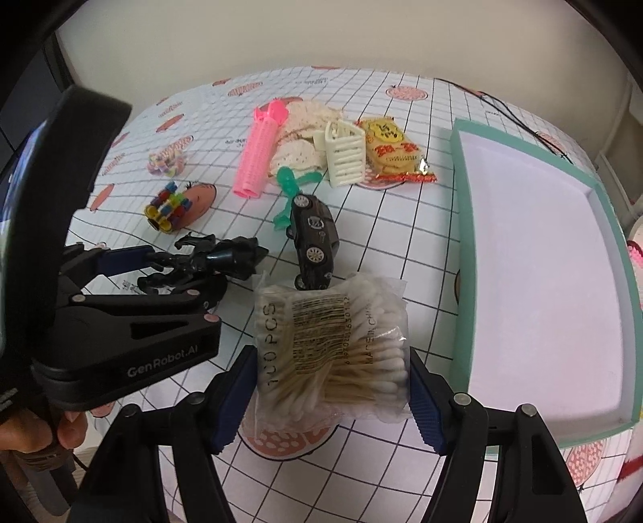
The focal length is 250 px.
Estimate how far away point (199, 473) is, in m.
0.042
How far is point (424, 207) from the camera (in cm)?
18.4
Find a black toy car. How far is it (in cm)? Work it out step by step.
Pixel: (313, 231)
Opposite edges: (294, 244), (338, 237)
Span in the image = sqrt((338 - 294)^2 + (244 - 237)^2) = 45 px
Real span ≈ 2.8 cm
Distance = focal length * real span / span in the image = 250 * 2.8 / 45 = 15.6 cm
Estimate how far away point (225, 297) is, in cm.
17.0
